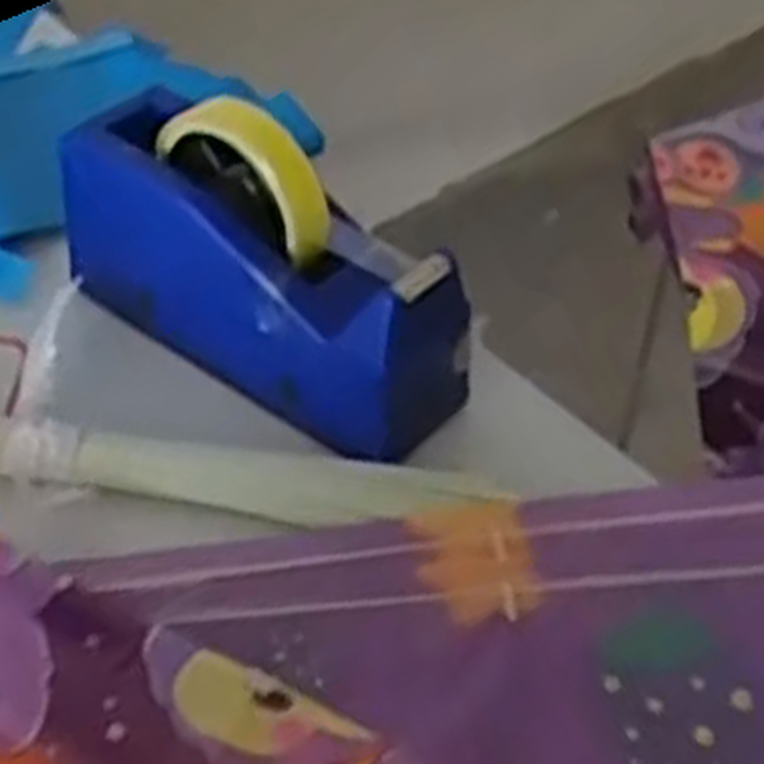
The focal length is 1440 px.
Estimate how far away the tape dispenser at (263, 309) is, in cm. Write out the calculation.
Opposite edges: (61, 157), (467, 396)
Actual size ≈ 21.7 cm
Size in the image = √((467 − 61)² + (396 − 157)²) = 471 px
Distance from the camera = focal length × actual size ÷ size in the image = 1440 × 21.7 ÷ 471 = 66.3 cm
